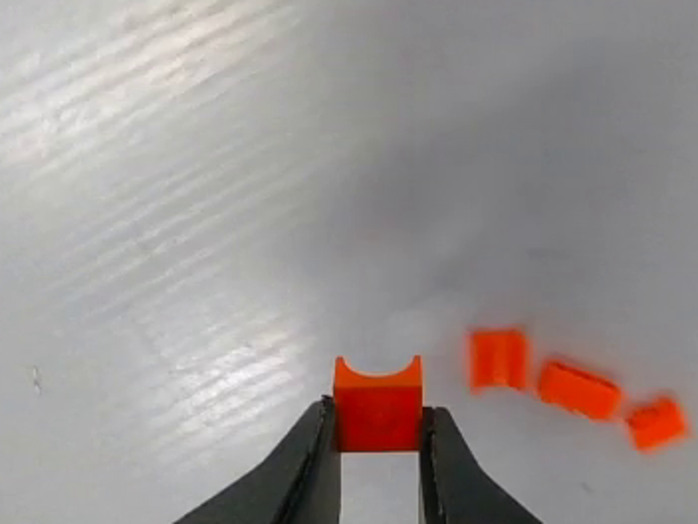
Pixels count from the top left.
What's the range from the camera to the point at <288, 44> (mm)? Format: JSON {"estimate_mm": 199}
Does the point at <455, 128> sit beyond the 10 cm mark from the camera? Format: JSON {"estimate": true}
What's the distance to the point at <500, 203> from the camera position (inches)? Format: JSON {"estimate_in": 8.2}
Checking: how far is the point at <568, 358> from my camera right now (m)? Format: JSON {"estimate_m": 0.220}
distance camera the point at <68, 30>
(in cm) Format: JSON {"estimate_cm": 19.8}
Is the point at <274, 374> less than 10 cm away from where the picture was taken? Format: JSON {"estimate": false}
